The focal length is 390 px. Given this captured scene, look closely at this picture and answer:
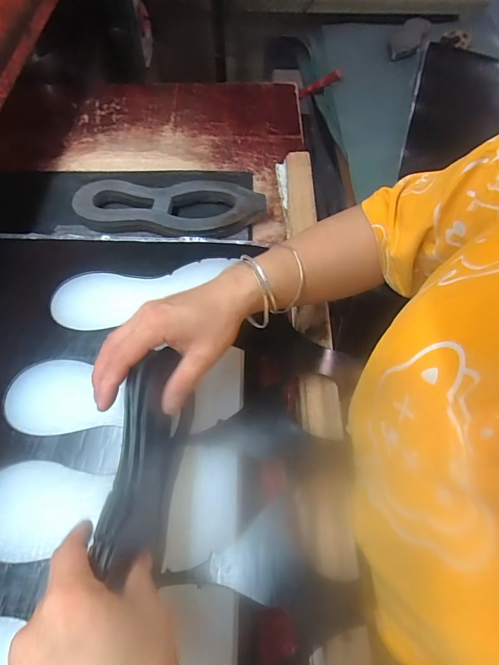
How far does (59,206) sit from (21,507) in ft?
1.350

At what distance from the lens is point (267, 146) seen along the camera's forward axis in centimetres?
62.6

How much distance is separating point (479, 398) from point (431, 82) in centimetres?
134.9

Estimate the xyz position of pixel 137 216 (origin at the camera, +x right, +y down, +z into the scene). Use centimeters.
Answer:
(-14.4, -14.9, 50.1)

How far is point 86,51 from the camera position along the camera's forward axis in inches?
32.74

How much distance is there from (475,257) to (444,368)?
72 millimetres

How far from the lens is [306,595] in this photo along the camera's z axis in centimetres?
27.2

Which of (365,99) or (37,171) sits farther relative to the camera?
(365,99)

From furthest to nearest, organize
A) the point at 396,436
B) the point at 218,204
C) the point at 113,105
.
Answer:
1. the point at 113,105
2. the point at 218,204
3. the point at 396,436

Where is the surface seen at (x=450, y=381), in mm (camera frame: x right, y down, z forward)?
(113, 28, 221)

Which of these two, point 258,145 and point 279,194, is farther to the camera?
point 258,145

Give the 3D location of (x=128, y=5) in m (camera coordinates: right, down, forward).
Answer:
(-0.265, -0.717, 0.854)

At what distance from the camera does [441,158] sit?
1.233 m

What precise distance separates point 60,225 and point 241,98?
401 millimetres

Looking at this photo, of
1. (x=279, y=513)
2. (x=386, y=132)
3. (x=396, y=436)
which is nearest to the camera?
(x=396, y=436)

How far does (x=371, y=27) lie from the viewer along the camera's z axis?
140.6cm

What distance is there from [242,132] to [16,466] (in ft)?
1.883

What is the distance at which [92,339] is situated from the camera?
384mm

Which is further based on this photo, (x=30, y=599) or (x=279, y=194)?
(x=279, y=194)

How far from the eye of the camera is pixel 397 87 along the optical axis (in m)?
1.177

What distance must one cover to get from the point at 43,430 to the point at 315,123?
4.339ft

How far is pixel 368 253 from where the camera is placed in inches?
14.21

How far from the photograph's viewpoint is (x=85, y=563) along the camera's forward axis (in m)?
0.202
